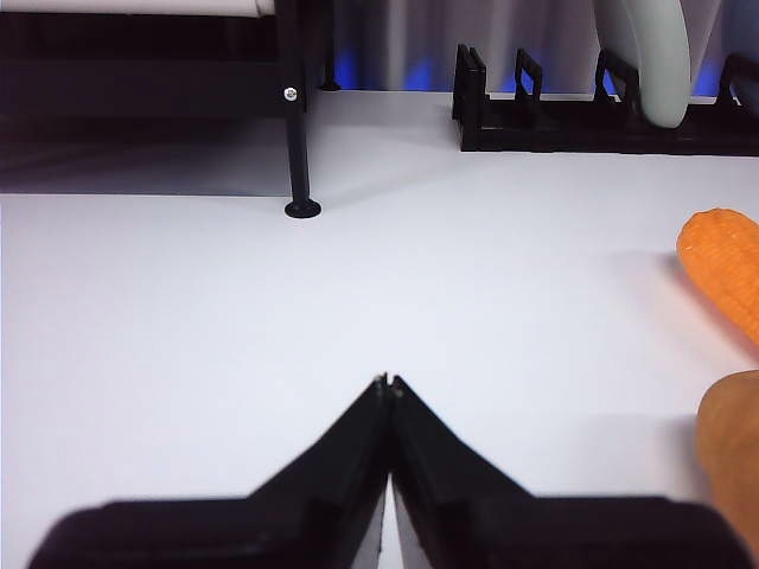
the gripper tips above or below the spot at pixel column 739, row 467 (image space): above
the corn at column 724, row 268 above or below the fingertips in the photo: above
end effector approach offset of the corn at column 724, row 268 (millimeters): 179
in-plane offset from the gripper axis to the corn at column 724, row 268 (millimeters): 192 to the right, 28 down
